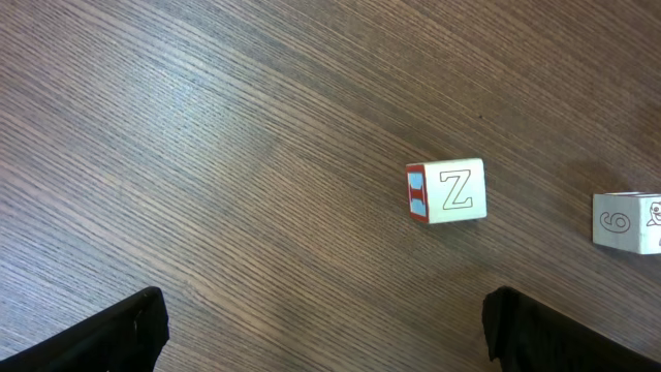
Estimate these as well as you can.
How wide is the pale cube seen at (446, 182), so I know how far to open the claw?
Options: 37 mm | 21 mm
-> 37 mm
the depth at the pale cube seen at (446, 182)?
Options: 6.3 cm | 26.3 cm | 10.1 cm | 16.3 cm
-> 16.3 cm
